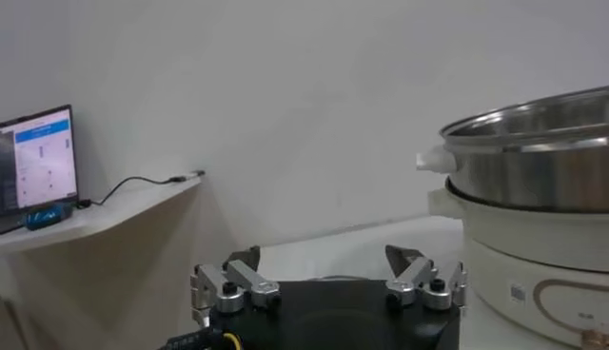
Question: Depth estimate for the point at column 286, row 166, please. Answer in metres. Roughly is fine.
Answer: Approximately 0.74 m.

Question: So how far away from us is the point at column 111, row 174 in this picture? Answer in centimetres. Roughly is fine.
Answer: The camera is 80 cm from the point at column 111, row 174.

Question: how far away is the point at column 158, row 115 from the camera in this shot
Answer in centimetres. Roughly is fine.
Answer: About 75 cm.

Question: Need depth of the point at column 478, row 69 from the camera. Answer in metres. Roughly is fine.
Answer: Its depth is about 0.64 m.

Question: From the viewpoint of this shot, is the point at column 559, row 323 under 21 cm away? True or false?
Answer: false

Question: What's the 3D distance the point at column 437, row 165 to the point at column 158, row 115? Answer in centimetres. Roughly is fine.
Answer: That's roughly 65 cm.

